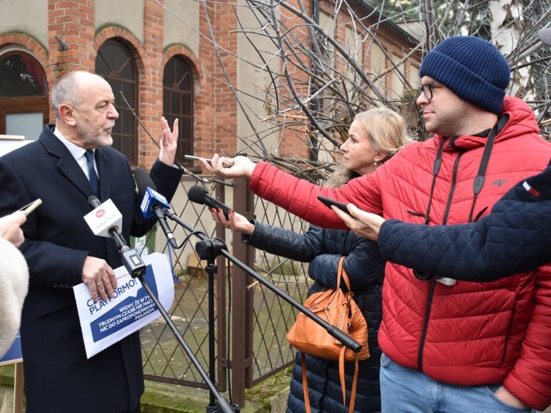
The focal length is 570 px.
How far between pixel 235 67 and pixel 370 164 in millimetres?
7054

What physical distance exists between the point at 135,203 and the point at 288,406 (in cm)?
126

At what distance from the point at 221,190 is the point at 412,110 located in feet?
5.11

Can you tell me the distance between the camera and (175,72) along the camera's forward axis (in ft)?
30.2

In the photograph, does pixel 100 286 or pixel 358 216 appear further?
pixel 100 286

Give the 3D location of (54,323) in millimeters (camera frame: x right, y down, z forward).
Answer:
(-936, 497, 2442)

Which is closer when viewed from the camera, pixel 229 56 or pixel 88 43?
pixel 88 43

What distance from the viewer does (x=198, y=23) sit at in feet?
30.2

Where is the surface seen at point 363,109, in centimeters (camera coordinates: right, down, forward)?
(65, -71, 420)

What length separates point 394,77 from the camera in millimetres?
12597

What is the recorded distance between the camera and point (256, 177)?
7.93 ft

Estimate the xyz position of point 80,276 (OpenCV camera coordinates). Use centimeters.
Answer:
(-79, 28, 234)

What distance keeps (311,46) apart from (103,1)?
3.91m

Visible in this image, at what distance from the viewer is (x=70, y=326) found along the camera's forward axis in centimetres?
246

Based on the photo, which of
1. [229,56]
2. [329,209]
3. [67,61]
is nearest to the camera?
[329,209]

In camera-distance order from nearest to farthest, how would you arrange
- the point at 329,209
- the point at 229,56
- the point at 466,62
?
the point at 466,62 → the point at 329,209 → the point at 229,56

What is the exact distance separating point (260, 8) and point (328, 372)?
7.31ft

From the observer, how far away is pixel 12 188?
2.39 meters

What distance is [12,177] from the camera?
239 centimetres

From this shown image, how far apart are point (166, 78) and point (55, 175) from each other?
6.88 meters

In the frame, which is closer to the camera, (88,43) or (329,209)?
(329,209)

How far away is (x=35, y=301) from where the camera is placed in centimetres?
244

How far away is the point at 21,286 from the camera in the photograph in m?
1.56
